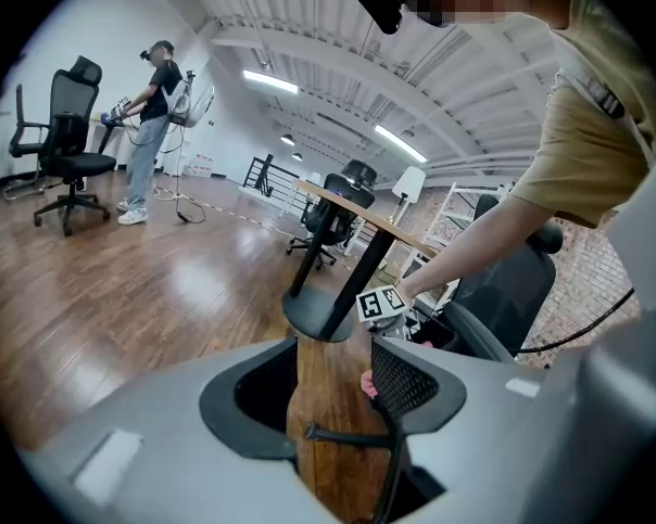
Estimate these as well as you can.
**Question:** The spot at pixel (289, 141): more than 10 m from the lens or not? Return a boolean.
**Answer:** false

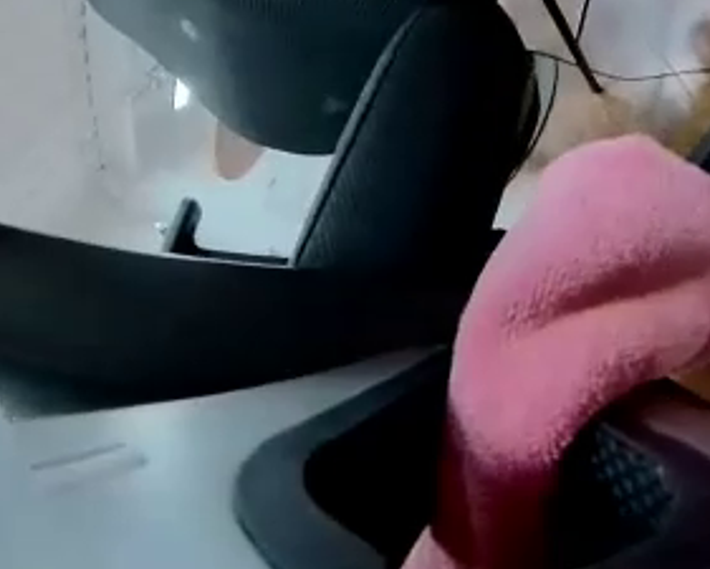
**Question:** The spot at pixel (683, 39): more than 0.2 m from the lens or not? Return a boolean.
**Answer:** true

